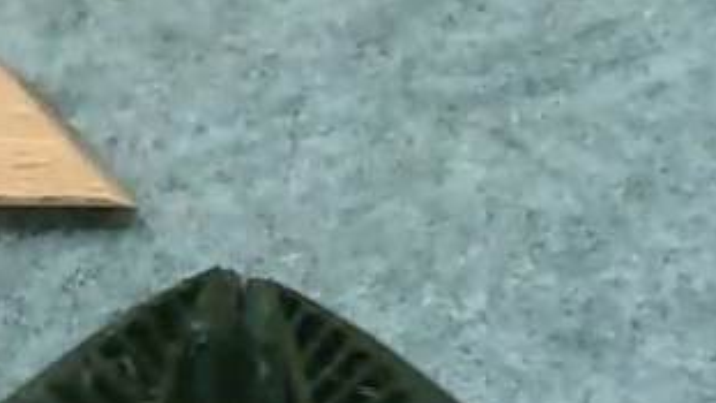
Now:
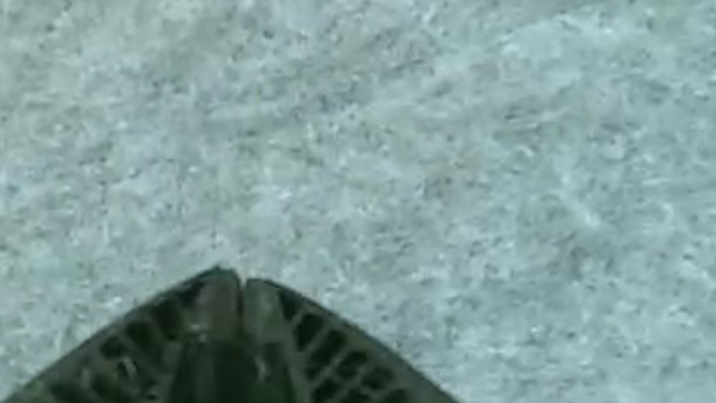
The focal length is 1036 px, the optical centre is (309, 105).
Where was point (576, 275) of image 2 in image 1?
out of view
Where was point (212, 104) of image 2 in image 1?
[416, 72]
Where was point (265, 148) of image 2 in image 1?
[464, 124]
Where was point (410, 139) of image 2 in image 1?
[616, 135]
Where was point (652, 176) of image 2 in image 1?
out of view
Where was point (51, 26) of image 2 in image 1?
out of view
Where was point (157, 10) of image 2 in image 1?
out of view
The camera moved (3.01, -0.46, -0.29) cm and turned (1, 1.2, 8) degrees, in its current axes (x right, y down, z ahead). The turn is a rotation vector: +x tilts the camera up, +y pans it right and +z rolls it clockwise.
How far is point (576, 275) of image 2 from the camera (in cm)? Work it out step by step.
In image 1: out of view, so can't triangulate
Depth by eye ≈ 16.8 cm
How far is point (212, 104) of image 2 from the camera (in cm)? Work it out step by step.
In image 1: (416, 72)
Lens distortion: small
Without the rotation = (416, 72) rotated by (-1, -1.2, -8) degrees = (390, 77)
Disparity in x = 390 - 212 = 178 px
Pixels from centre = 390 - 309 = 81 px
Depth = (focal length × move right - pixels from centre × move ahead) / disparity = (1036 × 3.01 - 81 × (-0.29)) / 178 = (3118.36 - (-23.49)) / 178 = 3141.85 / 178 = 17.7 cm
